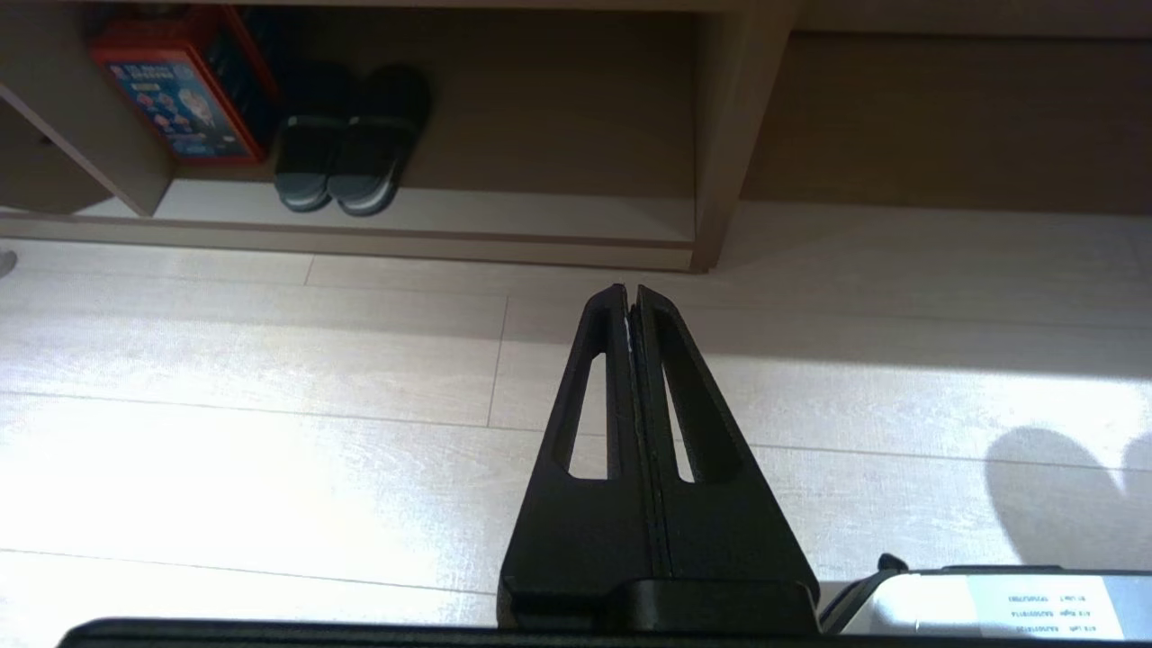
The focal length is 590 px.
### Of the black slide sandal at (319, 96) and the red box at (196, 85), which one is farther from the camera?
The black slide sandal

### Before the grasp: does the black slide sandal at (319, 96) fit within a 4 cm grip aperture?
No

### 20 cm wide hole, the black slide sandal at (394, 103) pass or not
Yes

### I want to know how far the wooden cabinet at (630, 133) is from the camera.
Approx. 86 cm

